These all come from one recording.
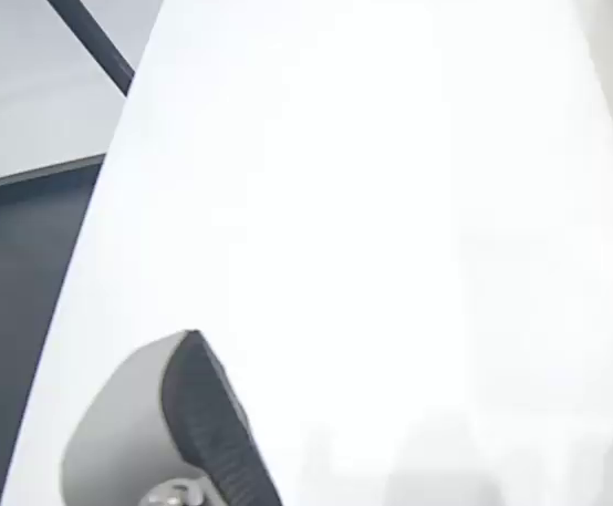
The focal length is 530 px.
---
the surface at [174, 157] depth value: 34.3 centimetres.
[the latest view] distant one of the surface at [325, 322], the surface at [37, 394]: The surface at [37, 394].
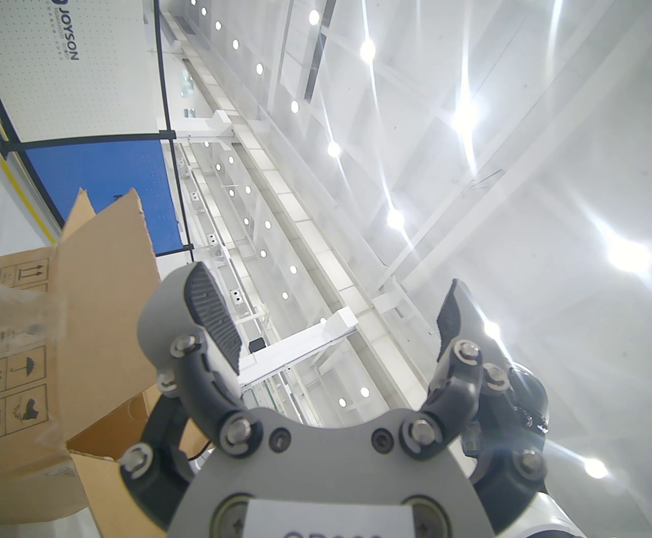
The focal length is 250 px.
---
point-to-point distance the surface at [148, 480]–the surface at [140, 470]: 0.3 centimetres.
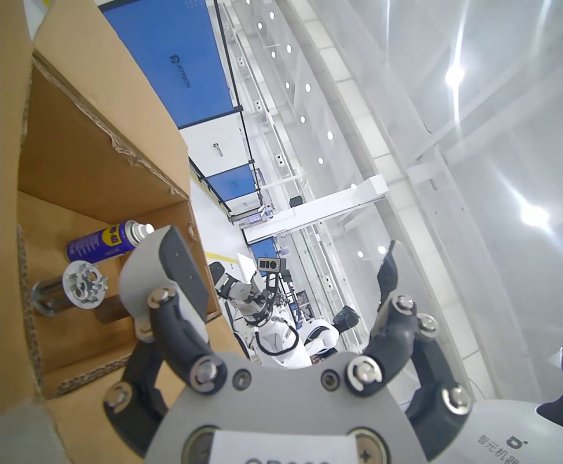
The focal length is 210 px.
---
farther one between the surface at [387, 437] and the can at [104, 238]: The can at [104, 238].
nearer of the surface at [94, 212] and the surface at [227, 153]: The surface at [94, 212].
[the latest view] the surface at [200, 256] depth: 37.7 centimetres.
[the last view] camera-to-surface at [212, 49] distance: 193.9 centimetres.
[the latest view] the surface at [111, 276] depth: 35.1 centimetres.
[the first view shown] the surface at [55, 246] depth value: 75.5 centimetres.
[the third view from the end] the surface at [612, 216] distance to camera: 21.3 centimetres.
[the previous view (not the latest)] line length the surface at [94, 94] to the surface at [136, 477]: 248.1 centimetres.
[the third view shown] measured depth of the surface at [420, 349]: 7.3 centimetres.
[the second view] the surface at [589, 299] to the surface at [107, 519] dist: 316.5 centimetres.
